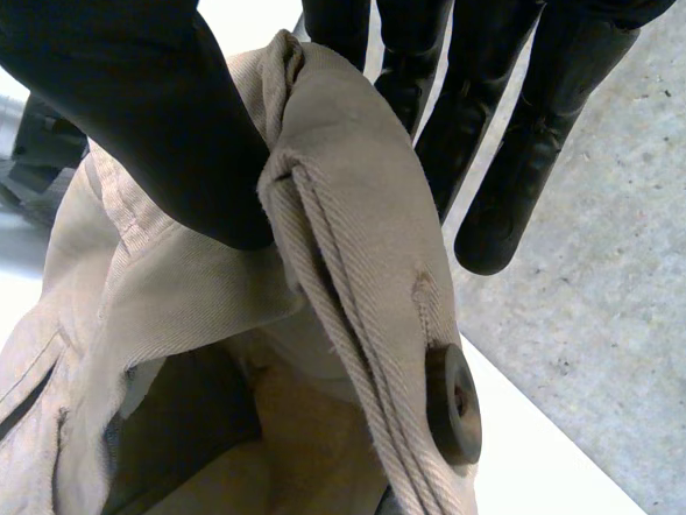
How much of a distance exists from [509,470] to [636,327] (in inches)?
10.30

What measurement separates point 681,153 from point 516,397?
1.254ft

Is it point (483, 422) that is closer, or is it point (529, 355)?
point (483, 422)

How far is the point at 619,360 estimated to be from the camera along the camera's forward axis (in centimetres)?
60.0

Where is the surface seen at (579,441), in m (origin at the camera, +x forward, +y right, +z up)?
(0.630, 0.329, -0.255)

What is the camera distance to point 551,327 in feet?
2.14

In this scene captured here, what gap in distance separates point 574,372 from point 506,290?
14.6 centimetres

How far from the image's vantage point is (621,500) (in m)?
0.57

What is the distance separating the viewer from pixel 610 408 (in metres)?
0.61

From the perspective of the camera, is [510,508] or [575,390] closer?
[510,508]

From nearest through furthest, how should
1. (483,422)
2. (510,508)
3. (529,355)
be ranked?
(510,508) → (483,422) → (529,355)

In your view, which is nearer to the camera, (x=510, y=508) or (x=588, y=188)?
(x=510, y=508)

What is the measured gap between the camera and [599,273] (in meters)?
0.61

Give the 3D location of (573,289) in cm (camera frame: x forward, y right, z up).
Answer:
(63.4, 32.1, -4.5)

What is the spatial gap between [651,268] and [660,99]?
0.21 meters

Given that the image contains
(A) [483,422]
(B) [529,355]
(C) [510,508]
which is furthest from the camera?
(B) [529,355]

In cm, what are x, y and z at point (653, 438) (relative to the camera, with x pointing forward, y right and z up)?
(57.7, 39.8, -23.2)

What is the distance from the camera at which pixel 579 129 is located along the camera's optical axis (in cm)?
62.8

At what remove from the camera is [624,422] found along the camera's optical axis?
1.958ft

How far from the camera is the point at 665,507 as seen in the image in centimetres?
57.0

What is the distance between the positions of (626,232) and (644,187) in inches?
2.41

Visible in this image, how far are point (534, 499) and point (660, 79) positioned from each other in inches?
20.72

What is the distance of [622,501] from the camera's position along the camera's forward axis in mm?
573
